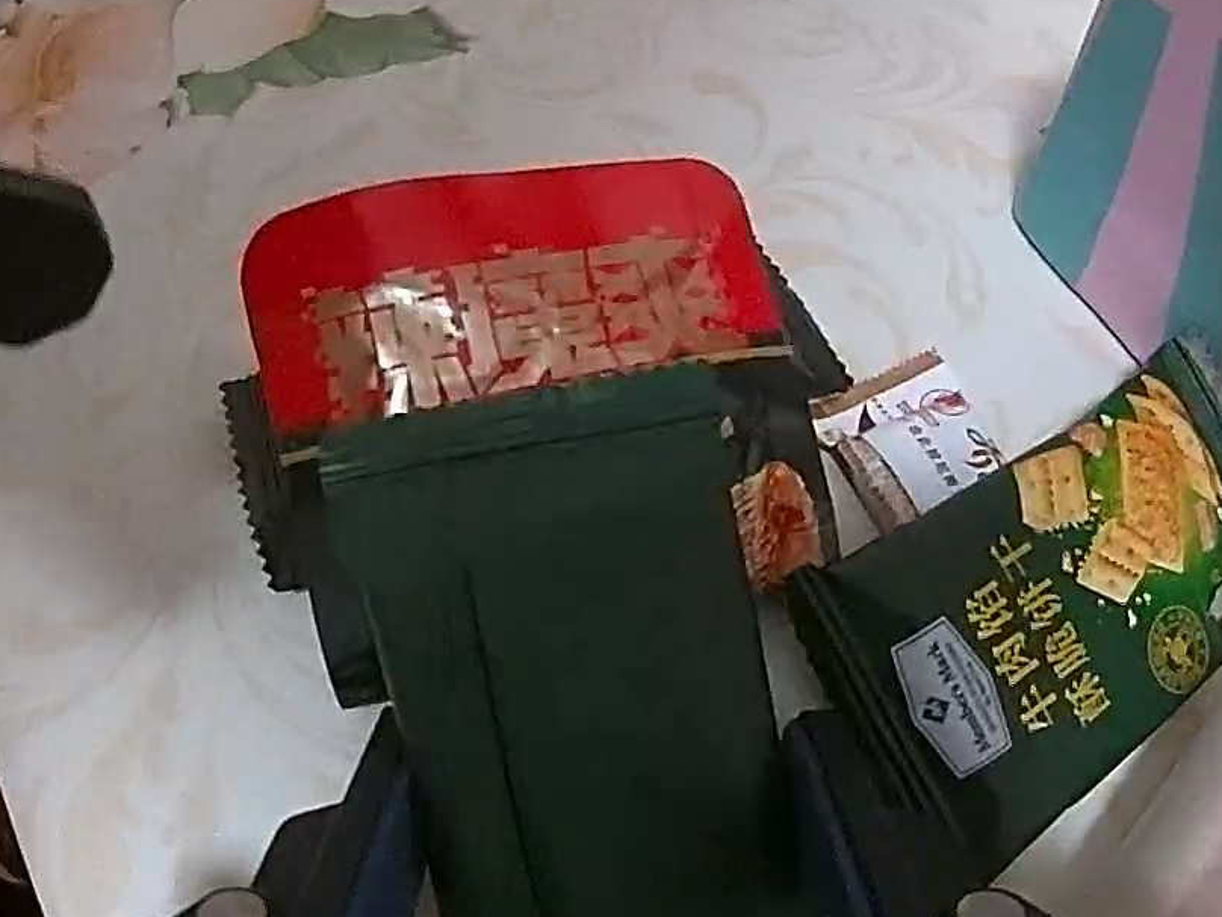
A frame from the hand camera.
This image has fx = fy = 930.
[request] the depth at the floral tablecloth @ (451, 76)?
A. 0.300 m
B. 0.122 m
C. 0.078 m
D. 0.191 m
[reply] D
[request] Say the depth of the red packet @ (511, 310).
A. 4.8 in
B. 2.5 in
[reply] A
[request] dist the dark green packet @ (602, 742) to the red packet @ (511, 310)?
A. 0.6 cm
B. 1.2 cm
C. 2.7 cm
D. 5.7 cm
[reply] D
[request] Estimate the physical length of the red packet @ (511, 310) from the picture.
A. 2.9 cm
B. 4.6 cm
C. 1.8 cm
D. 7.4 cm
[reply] D
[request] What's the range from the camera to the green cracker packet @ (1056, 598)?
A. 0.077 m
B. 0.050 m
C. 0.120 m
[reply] C
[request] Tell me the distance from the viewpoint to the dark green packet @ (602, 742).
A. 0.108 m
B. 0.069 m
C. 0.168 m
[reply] A
